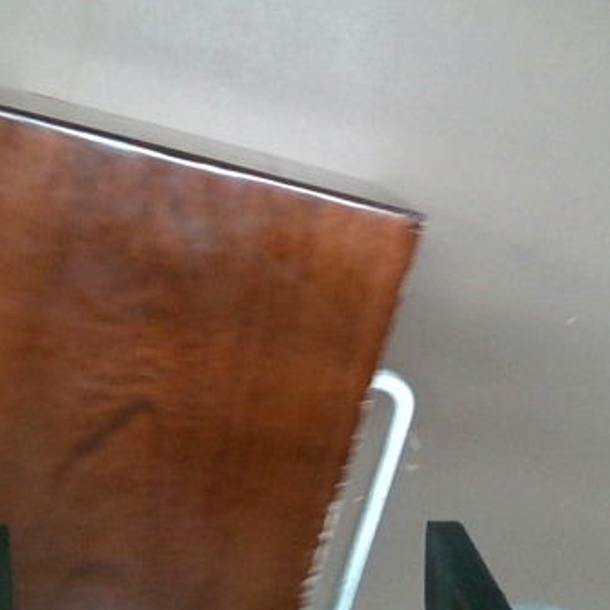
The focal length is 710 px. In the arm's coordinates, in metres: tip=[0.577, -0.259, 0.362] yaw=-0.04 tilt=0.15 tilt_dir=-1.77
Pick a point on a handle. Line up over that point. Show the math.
Handle: at (397, 428)
Going straight down, the gripper lands at: (249, 334)
Offset right in the picture ≈ 0.103 m
Offset up in the picture ≈ -0.145 m
Picture right, in the arm's axes = (cos(yaw), sin(yaw)) = (cos(-0.04), sin(-0.04)) = (0.999, -0.040)
Picture up, in the arm's axes = (-sin(yaw), cos(yaw)) = (0.040, 0.999)
Move = offset right · picture right + offset up · picture up = 0.103 · (0.999, -0.040) + (-0.145) · (0.040, 0.999) = (0.097, -0.149) m
Target = tip + move = (0.577, -0.259) + (0.097, -0.149) = (0.674, -0.408) m
Distance to move = √(0.097² + (-0.149)²) = 0.178 m
Lined up before the move (within 0.02 m)? 0.178 ≥ 0.02, so no
